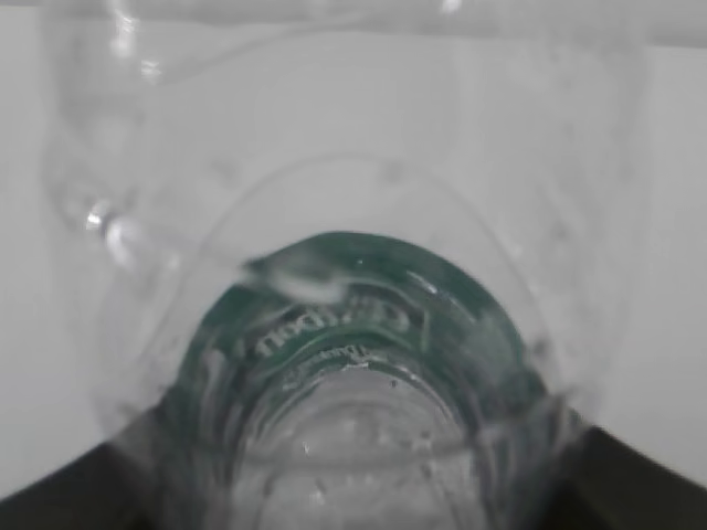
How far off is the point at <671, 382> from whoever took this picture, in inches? About 7.4 in.
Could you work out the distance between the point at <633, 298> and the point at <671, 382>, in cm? Looks like 3.2 cm.
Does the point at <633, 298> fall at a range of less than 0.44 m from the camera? yes
